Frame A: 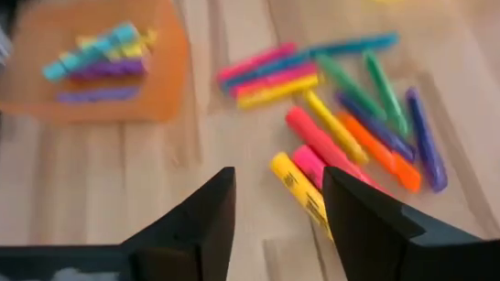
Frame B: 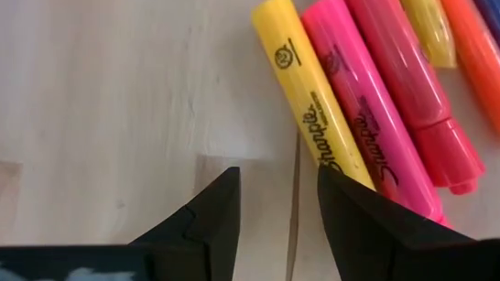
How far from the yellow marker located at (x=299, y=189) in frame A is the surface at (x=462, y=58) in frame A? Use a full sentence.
The actual distance between the surface at (x=462, y=58) in frame A and the yellow marker located at (x=299, y=189) in frame A is close to 7.2 inches.
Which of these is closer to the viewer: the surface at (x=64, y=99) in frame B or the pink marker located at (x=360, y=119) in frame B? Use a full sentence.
Between the surface at (x=64, y=99) in frame B and the pink marker located at (x=360, y=119) in frame B, the one closer to the camera is the pink marker located at (x=360, y=119) in frame B.
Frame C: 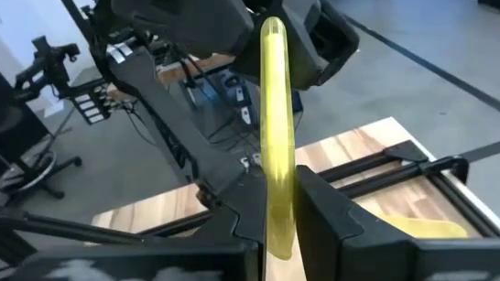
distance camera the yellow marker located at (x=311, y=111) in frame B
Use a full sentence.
From where the picture was taken, the yellow marker located at (x=311, y=111) in frame B is about 4.4 inches away.
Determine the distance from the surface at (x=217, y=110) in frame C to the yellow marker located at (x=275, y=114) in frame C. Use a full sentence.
The distance of the surface at (x=217, y=110) in frame C from the yellow marker located at (x=275, y=114) in frame C is about 91.7 inches.
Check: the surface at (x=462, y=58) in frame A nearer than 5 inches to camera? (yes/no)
No
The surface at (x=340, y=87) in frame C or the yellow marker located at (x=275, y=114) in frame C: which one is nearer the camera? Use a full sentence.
The nearer to the camera, of the surface at (x=340, y=87) in frame C and the yellow marker located at (x=275, y=114) in frame C, is the yellow marker located at (x=275, y=114) in frame C.
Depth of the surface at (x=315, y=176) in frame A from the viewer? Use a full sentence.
The depth of the surface at (x=315, y=176) in frame A is 9.6 inches.
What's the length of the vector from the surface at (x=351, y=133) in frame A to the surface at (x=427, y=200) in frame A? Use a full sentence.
The surface at (x=427, y=200) in frame A lies at a distance from the surface at (x=351, y=133) in frame A of about 3.1 inches.
